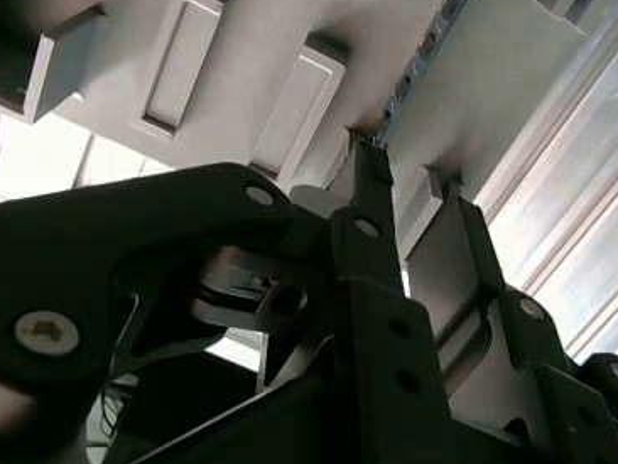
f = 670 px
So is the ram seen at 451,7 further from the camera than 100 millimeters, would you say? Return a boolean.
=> true
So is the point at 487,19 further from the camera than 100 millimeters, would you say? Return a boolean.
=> true
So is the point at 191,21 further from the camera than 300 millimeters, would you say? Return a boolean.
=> false
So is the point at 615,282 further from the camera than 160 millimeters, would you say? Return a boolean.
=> true
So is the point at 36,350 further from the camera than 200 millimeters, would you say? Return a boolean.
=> false
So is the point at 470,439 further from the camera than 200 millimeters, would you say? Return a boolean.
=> false
